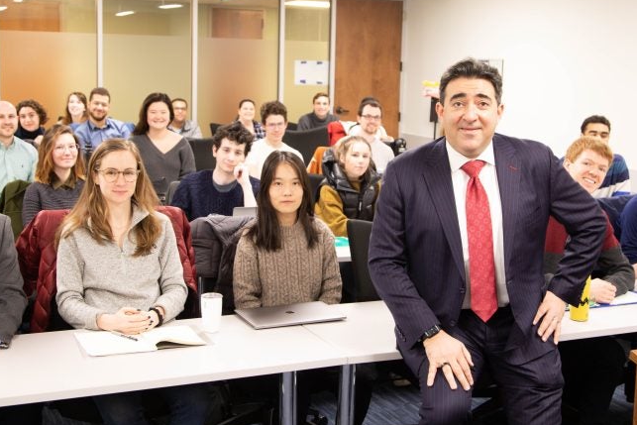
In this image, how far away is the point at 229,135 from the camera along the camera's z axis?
14.3ft

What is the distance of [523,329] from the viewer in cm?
252

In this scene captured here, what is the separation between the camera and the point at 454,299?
8.32 ft

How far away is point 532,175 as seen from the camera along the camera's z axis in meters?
2.57

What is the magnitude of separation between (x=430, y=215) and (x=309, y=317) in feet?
2.05

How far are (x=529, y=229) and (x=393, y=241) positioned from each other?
425mm

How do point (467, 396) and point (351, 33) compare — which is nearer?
point (467, 396)

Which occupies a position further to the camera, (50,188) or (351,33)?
(351,33)

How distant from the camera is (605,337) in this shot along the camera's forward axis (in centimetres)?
331

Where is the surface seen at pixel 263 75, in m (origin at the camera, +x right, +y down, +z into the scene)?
(-0.73, -1.80, 10.76)

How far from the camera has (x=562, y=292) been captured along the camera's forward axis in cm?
259

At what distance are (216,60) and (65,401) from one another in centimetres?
822

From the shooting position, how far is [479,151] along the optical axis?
2.57m

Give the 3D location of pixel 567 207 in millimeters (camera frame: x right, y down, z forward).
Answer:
(789, -16, 2581)

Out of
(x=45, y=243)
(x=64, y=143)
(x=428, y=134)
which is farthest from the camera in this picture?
(x=428, y=134)

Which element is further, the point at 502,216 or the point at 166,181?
the point at 166,181

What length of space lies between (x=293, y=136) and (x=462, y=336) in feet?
16.4

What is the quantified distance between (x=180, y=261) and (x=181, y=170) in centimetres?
286

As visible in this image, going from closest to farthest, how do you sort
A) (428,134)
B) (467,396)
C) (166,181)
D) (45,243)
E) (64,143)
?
(467,396), (45,243), (64,143), (166,181), (428,134)

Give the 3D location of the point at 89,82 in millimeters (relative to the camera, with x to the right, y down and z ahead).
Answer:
(-2748, -1562, 9885)

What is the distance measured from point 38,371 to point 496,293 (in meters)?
1.38

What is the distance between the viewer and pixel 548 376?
2.52m

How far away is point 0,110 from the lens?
499 centimetres
